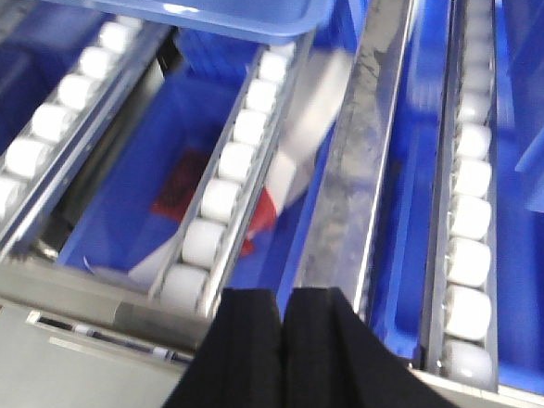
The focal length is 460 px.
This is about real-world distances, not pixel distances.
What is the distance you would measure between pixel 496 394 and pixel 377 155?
0.516ft

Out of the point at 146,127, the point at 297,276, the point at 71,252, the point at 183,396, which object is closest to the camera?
the point at 183,396

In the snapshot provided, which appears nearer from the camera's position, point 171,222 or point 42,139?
point 42,139

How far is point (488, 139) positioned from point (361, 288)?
0.182 m

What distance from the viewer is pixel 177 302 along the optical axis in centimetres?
26.8

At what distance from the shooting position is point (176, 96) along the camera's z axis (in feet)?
3.067

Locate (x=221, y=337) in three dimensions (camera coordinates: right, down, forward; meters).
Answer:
(-0.010, 0.027, 0.093)

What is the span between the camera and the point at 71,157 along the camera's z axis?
0.363m

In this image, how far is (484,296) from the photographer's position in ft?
0.940

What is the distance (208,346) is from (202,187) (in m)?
0.256

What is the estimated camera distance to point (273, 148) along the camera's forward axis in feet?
1.243

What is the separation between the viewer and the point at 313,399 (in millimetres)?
79

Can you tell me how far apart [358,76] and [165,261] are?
0.203 meters

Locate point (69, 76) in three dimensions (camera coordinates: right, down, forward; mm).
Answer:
(-167, -105, 380)

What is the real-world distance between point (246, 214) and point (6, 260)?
0.153 meters

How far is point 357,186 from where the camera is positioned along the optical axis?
0.298 m

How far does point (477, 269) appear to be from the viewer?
297mm

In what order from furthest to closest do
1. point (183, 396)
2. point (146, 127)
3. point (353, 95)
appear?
point (146, 127)
point (353, 95)
point (183, 396)

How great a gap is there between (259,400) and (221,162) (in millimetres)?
272

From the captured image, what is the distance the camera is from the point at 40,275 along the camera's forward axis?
0.924 ft

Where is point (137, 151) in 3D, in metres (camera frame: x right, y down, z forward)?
(-0.253, -0.099, 0.866)

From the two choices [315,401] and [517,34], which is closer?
[315,401]

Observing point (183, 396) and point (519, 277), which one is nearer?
point (183, 396)
